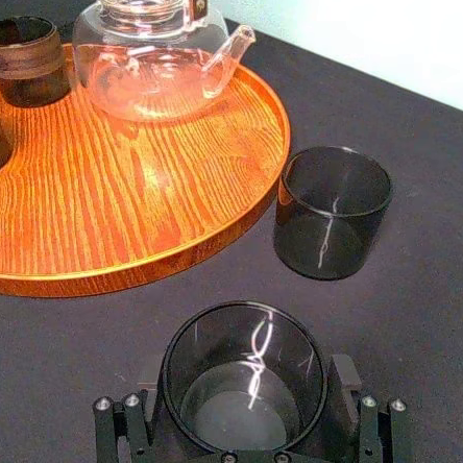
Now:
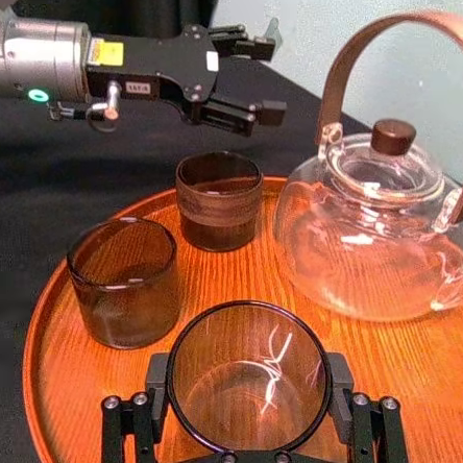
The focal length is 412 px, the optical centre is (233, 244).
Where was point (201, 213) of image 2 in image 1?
[10, 68]
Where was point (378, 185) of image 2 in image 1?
[140, 2]
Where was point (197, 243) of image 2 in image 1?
[19, 103]
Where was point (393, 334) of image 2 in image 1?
[186, 126]
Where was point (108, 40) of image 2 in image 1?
out of view
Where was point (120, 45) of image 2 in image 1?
out of view
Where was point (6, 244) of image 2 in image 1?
out of view
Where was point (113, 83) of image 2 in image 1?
out of view
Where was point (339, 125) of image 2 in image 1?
out of view
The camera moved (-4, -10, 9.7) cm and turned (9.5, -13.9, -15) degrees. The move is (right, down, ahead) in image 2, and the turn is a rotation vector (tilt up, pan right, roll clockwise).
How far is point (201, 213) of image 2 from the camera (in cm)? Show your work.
Match in image 1: (10, 68)
Lens distortion: small
With the camera's turn undone = (10, 68) rotated by (-9.5, 13.9, 15) degrees = (171, 122)
Shift in y = 122 - 213 = -91 px
Pixels from centre = 122 - 244 = -122 px
Depth = (focal length × move down - pixels from centre × move ahead) / shift = (412 × (-10) - (-122) × 9.7) / (-91) = (-4120 - (-1183.4)) / (-91) = -2936.6 / (-91) = 32.3 cm
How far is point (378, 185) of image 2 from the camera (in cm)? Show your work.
Match in image 1: (140, 2)
Lens distortion: small
With the camera's turn undone = (140, 2) rotated by (-9.5, 13.9, 15) degrees = (295, 86)
Shift in y = 86 - 185 = -99 px
Pixels from centre = 86 - 244 = -158 px
Depth = (focal length × move down - pixels from centre × move ahead) / shift = (412 × (-10) - (-158) × 9.7) / (-99) = (-4120 - (-1532.6)) / (-99) = -2587.4 / (-99) = 26.1 cm
